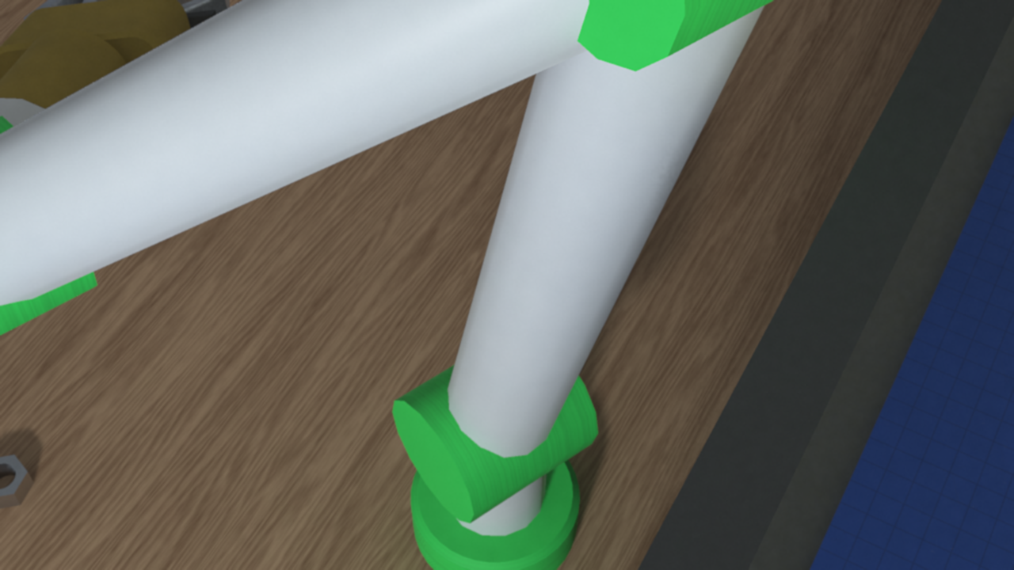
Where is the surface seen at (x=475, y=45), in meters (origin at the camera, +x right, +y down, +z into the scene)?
(-0.008, -0.061, 0.340)

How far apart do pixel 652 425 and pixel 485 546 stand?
0.141 m

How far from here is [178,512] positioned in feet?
2.472

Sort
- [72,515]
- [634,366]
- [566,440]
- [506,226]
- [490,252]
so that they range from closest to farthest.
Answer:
[506,226]
[490,252]
[566,440]
[72,515]
[634,366]

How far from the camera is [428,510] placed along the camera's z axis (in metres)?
0.716

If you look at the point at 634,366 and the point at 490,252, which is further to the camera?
the point at 634,366

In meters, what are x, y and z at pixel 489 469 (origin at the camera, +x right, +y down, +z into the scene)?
(-0.008, 0.087, 0.629)

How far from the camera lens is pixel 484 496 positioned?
0.634 meters

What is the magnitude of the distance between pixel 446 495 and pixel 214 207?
11.56 inches

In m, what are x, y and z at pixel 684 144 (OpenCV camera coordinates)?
(0.053, -0.042, 0.397)

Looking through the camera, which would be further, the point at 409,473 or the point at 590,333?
the point at 409,473

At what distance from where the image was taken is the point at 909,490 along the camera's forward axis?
1530mm

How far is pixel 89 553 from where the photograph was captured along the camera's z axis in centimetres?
73.8

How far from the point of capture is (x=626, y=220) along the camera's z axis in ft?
1.406

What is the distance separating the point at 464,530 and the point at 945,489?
982 millimetres

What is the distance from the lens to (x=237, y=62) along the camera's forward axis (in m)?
0.368

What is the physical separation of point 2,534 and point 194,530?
0.107 metres

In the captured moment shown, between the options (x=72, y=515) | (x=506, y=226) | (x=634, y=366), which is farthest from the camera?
(x=634, y=366)

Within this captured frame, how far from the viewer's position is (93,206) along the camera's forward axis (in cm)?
40.6

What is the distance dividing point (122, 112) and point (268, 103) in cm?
5.4

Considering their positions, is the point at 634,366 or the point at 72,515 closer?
the point at 72,515

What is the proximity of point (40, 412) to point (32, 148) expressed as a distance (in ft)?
1.376

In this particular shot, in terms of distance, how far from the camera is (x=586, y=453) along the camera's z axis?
778mm
